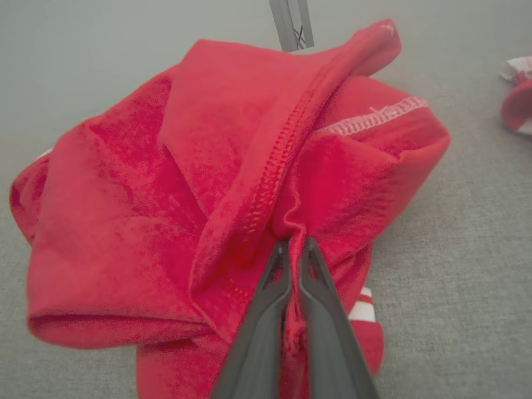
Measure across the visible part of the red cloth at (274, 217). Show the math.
True size: about 15.3 cm
Opposite edges: (30, 244), (407, 203)
Apparent size = sqrt((407 - 30)^2 + (244 - 203)^2) = 379 px
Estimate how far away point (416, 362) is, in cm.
11.0
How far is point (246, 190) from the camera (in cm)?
8.7
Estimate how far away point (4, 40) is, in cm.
57.0
